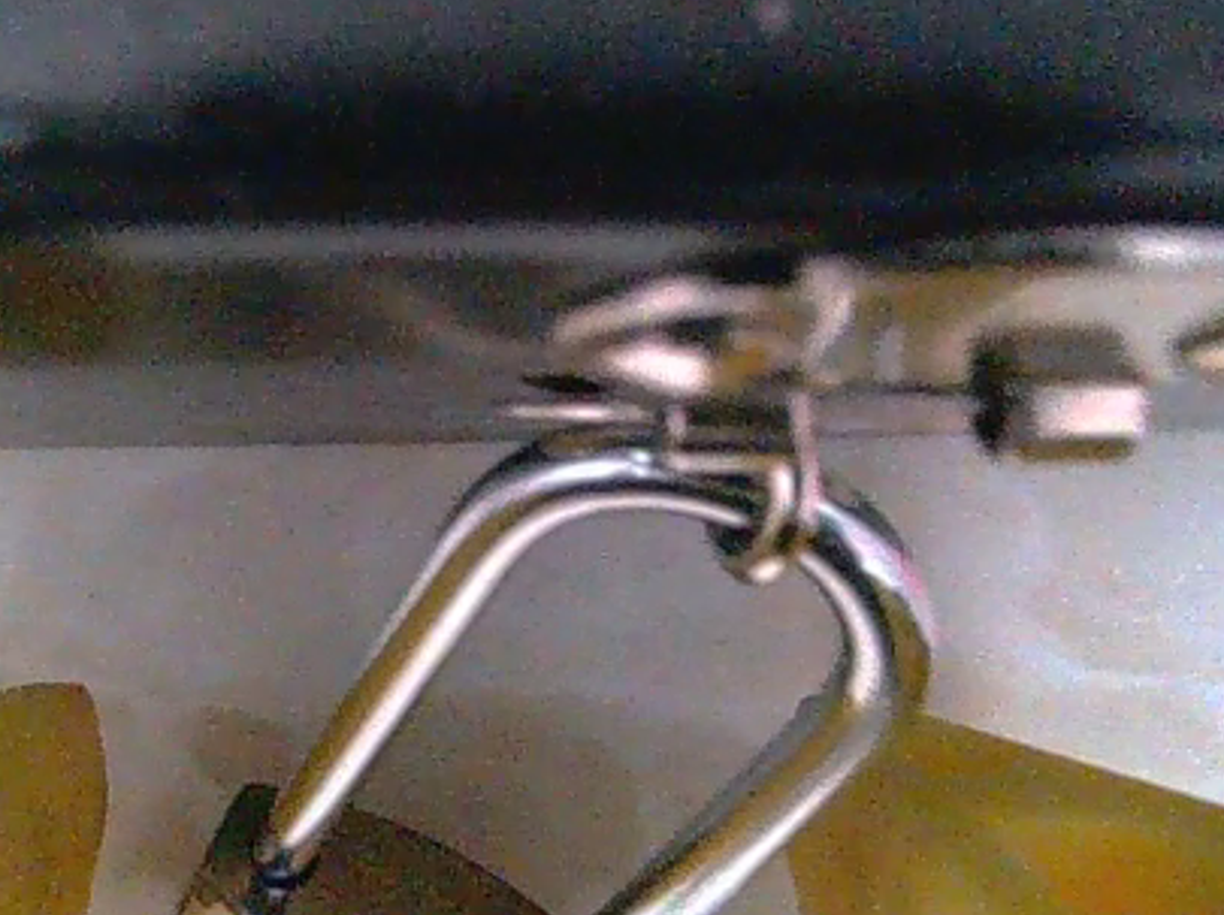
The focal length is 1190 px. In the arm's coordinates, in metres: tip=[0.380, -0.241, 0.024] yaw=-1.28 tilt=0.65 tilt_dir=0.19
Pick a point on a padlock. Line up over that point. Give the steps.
Padlock: at (367, 913)
Where the gripper would land: (437, 732)
Gap right in the picture ~ -0.006 m
Gap up in the picture ~ -0.010 m
Picture right, in the arm's axes = (cos(yaw), sin(yaw)) = (cos(-1.28), sin(-1.28)) = (0.287, -0.958)
Picture up, in the arm's axes = (-sin(yaw), cos(yaw)) = (0.958, 0.287)
Move = gap right * picture right + gap up * picture up = -0.006 * (0.287, -0.958) + (-0.010) * (0.958, 0.287) = (-0.011, 0.003) m
Goal = tip + move = (0.380, -0.241) + (-0.011, 0.003) = (0.369, -0.238) m
Distance to move = sqrt((-0.011)**2 + 0.003**2) = 0.011 m
Lined up already (within 0.02 m)? 0.011 < 0.02, so yes
